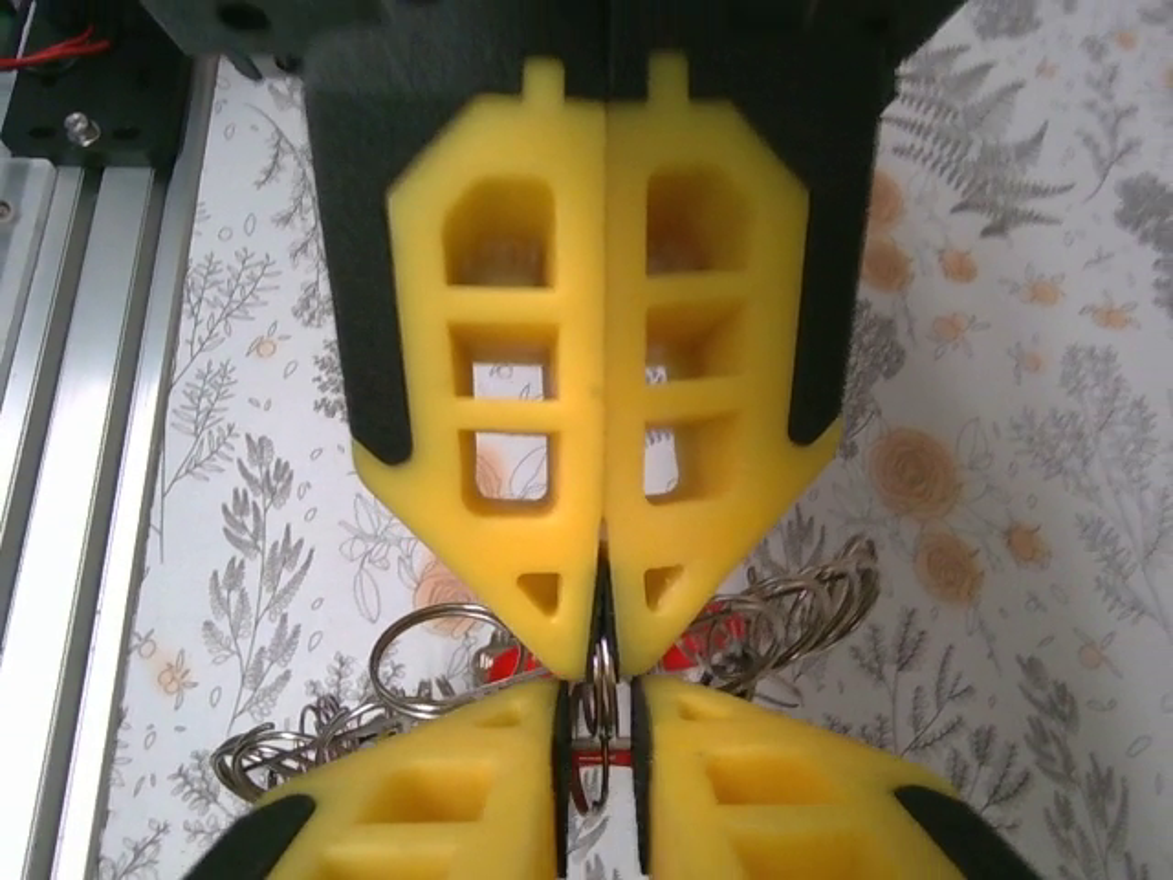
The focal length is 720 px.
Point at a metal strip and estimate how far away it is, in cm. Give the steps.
Location: (55, 596)
Endpoints: (30, 516), (106, 529)
Size in the image = √((106 − 30)² + (529 − 516)²) = 77 px
Real size ≈ 2.9 cm
Distance from the camera = focal length × real size / size in the image = 720 × 2.9 / 77 = 27.1 cm
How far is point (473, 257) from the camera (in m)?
0.074
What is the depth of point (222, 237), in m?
0.315
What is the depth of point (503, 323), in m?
0.068
